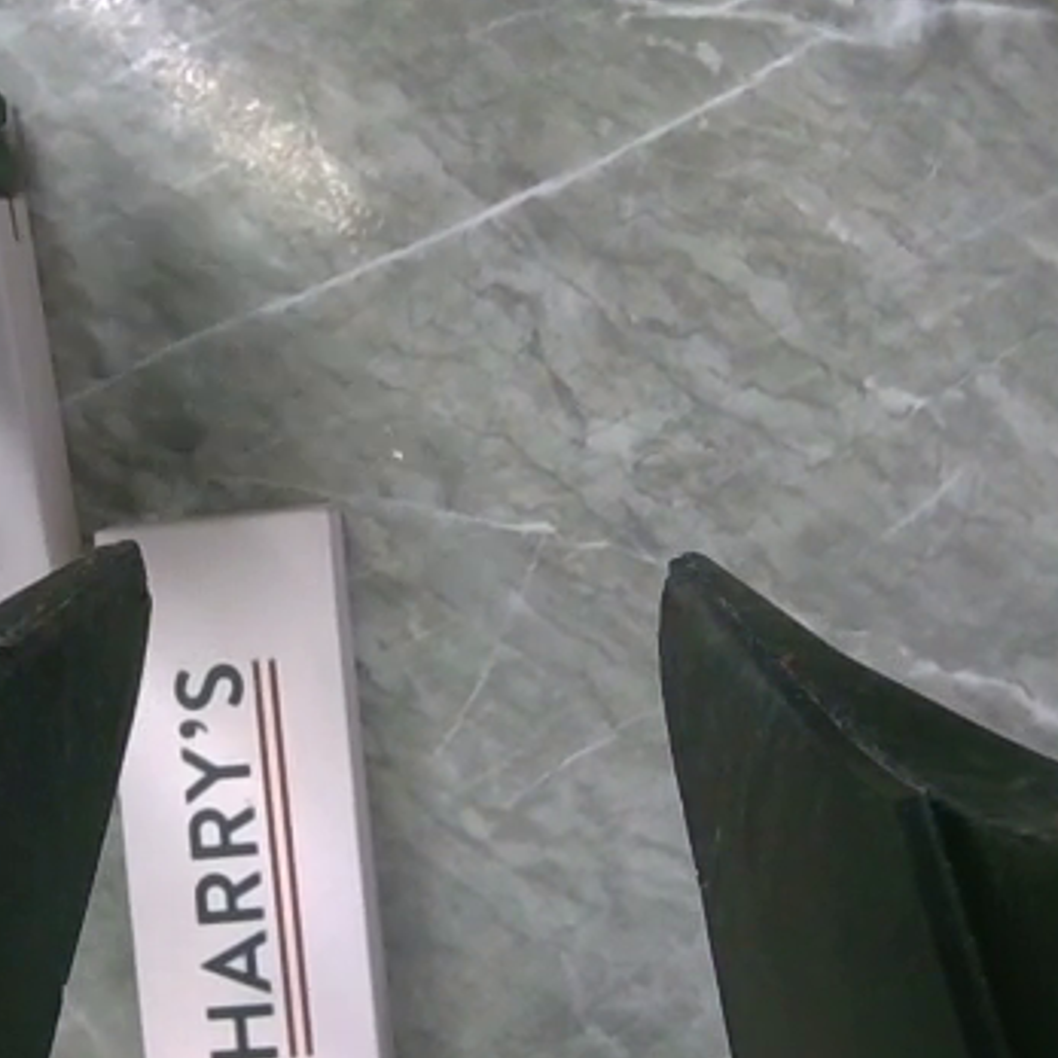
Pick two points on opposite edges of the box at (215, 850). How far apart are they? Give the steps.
True size ~ 5.9 cm
Endpoints: (125, 859), (368, 836)
Apparent size = sqrt((368 - 125)**2 + (859 - 836)**2) = 244 px
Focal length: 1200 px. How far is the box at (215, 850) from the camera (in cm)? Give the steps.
Distance = focal length * true size / apparent size = 1200 * 5.9 / 244 = 29.0 cm
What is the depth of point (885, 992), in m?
0.072
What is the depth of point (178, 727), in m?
0.287
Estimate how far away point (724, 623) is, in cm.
11.5
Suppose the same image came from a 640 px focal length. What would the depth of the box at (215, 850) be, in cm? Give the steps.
Distance = focal length * true size / apparent size = 640 * 5.9 / 244 = 15.5 cm
